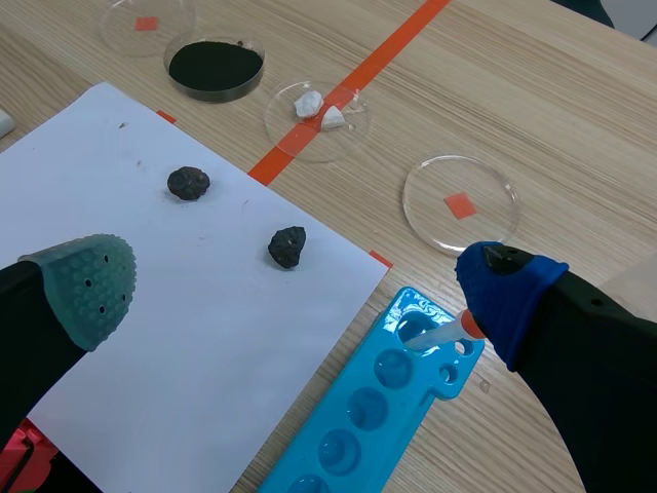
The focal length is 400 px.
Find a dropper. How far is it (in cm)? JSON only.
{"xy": [452, 333], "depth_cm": 17.0}
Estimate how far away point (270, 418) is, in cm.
23.8
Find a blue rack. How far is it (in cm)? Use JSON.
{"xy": [380, 412], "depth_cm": 21.9}
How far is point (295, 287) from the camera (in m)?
0.274
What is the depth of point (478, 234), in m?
0.300
